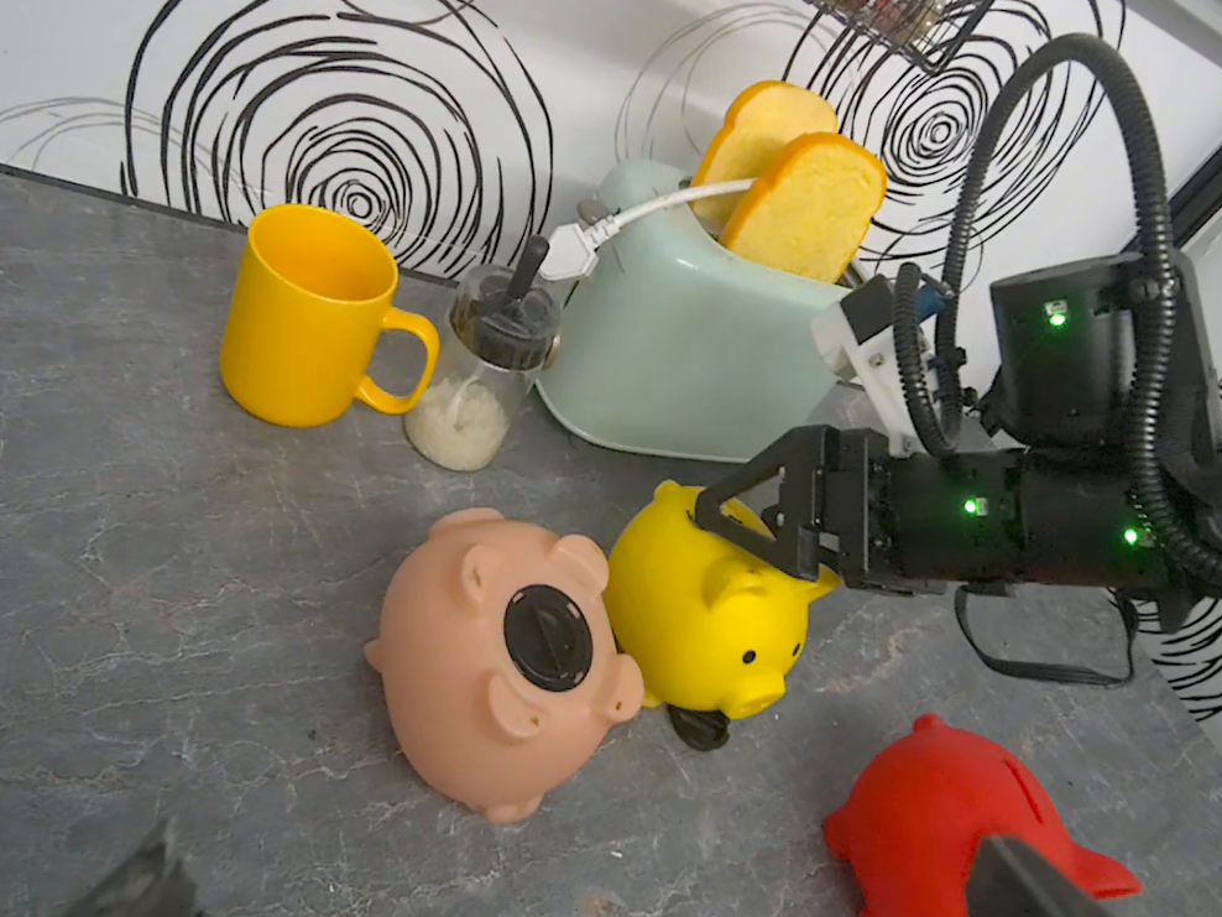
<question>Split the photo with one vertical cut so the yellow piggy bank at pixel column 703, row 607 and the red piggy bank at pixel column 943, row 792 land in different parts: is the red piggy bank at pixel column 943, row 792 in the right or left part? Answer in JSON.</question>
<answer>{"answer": "right"}</answer>
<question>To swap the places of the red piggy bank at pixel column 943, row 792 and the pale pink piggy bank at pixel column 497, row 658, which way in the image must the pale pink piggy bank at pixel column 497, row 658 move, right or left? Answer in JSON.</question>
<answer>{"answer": "right"}</answer>
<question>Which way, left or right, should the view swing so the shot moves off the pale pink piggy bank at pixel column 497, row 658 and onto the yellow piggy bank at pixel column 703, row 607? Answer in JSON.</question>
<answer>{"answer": "right"}</answer>
